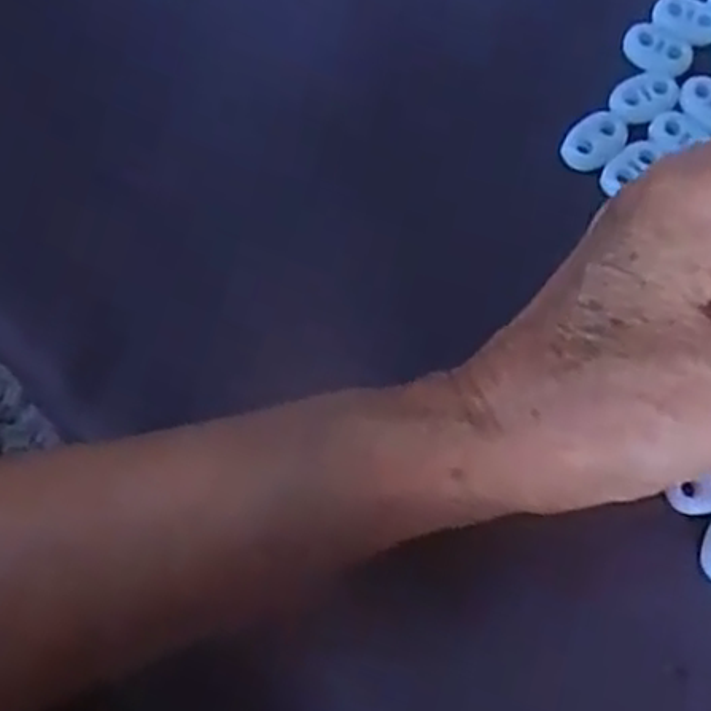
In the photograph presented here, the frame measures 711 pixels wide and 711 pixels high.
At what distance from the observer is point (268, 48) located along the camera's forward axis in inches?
12.78

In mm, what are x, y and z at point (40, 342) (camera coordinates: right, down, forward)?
(-95, -4, 301)

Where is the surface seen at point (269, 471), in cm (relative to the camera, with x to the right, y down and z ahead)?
(-2.0, 2.7, 23.8)

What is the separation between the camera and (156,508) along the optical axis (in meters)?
0.24

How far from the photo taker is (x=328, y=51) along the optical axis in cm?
32.6

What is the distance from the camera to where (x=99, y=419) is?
29.6 centimetres

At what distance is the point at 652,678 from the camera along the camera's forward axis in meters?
0.28

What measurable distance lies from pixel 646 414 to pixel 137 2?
217 mm

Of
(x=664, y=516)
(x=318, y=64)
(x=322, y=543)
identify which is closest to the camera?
(x=322, y=543)

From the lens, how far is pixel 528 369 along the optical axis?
231 mm

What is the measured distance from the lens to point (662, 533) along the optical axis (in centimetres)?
29.0

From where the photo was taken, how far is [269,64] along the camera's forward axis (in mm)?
322

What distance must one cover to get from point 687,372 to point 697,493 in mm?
85

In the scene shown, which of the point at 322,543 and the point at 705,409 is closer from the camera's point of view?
the point at 705,409

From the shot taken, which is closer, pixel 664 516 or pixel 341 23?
pixel 664 516

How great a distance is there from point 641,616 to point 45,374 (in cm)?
18.5

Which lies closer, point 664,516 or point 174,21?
point 664,516

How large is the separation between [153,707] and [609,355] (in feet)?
0.61

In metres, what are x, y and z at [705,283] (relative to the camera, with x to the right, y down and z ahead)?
(0.078, -0.016, 0.224)

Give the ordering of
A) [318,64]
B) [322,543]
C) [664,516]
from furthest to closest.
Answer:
[318,64] → [664,516] → [322,543]

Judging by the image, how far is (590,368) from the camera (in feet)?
0.72

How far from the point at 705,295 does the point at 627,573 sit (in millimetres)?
99
